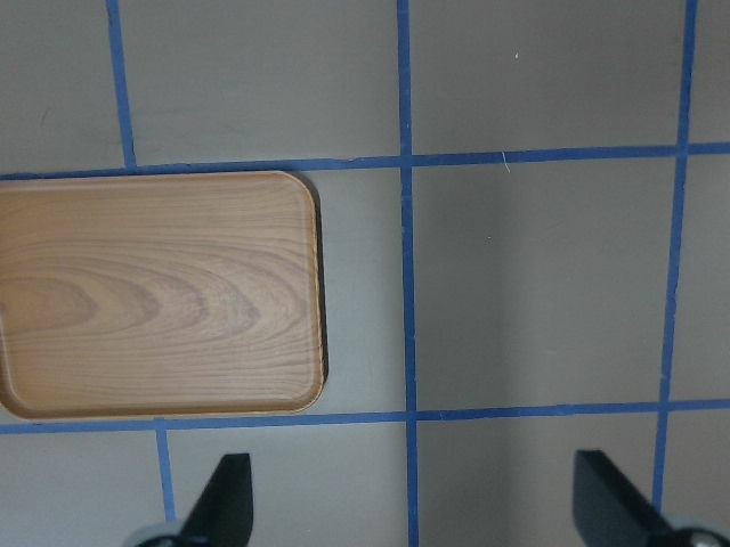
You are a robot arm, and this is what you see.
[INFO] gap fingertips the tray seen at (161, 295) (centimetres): 38.2
